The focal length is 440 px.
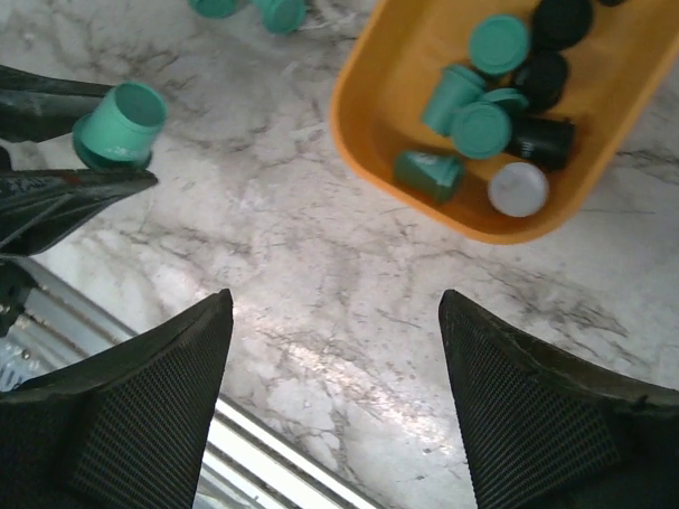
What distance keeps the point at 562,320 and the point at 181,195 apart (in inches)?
12.44

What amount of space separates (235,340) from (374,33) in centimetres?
25.7

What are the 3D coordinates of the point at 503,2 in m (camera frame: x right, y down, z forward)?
(0.117, -0.179, 0.308)

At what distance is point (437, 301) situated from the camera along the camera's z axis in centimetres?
33.2

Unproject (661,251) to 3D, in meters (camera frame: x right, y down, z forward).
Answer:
(0.221, -0.002, 0.297)

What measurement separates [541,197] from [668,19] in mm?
126

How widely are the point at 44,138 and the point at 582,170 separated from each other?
29.6 centimetres

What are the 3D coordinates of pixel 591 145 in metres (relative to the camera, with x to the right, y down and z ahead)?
(0.156, -0.067, 0.269)

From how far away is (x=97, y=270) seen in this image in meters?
0.396

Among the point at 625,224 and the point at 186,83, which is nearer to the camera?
the point at 625,224

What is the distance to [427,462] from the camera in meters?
0.340

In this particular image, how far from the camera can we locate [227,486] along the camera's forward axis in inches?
14.87

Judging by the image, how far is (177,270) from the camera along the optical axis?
0.378 meters

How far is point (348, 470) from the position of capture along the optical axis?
1.162 feet

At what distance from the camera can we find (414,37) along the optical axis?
0.320 metres

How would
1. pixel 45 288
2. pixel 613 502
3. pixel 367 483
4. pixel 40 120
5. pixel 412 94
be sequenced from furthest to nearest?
pixel 45 288, pixel 367 483, pixel 412 94, pixel 40 120, pixel 613 502

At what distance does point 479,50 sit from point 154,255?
30.1 centimetres

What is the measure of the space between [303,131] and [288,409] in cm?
22.7

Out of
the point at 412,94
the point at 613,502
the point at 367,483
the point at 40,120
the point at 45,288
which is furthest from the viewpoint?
the point at 45,288

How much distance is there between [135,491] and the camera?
0.081 metres

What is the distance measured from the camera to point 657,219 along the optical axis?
11.68 inches

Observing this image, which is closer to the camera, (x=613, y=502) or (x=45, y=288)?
(x=613, y=502)

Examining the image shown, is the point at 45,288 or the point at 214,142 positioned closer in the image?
the point at 214,142
